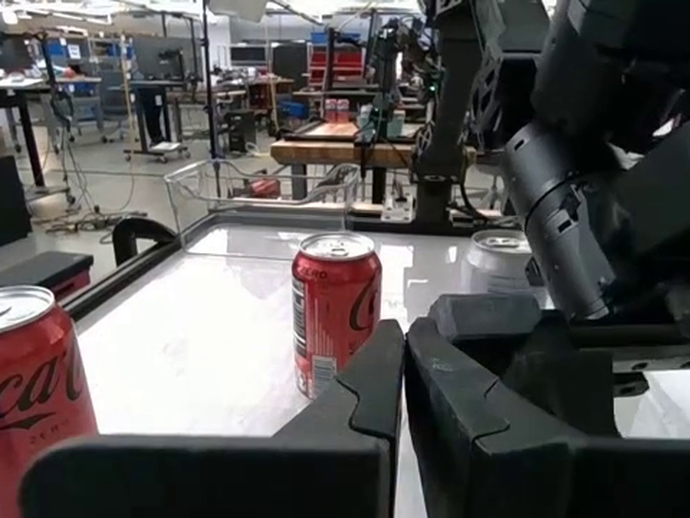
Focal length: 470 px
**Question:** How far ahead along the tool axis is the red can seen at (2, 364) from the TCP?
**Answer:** Approximately 0.095 metres

